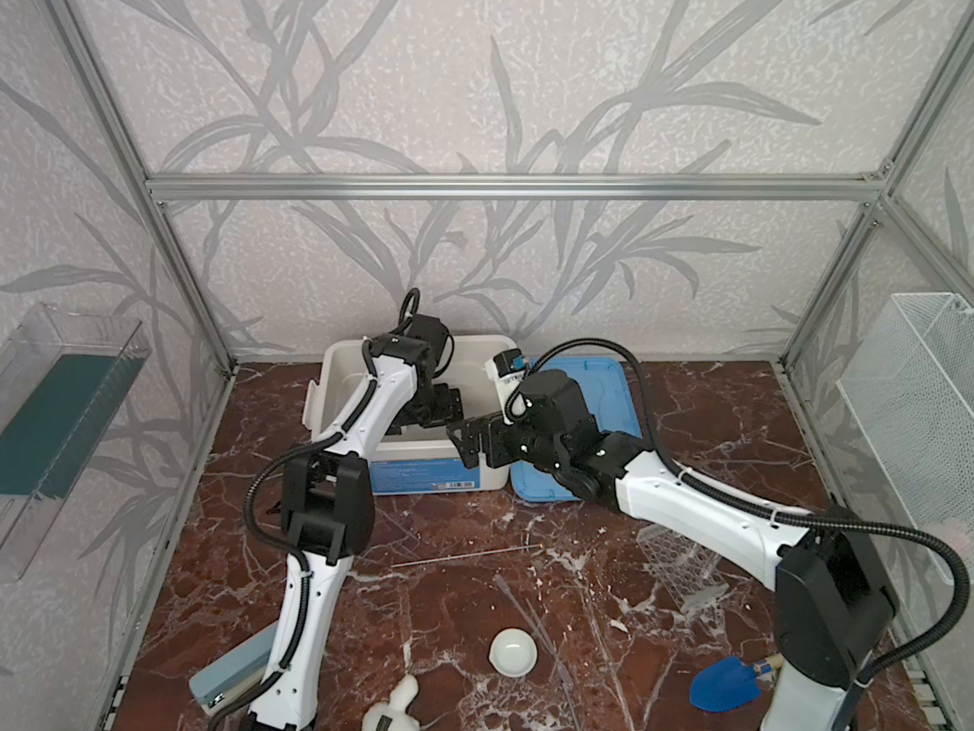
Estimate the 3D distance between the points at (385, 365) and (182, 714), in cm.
55.0
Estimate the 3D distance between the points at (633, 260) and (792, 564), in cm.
75.7
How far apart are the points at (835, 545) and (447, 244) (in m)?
0.792
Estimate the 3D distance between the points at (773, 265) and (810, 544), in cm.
76.5
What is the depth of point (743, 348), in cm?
128.2
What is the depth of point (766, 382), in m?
1.216
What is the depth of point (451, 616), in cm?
89.7
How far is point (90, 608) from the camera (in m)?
0.863
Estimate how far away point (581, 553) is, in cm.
96.4
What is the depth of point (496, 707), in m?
0.814
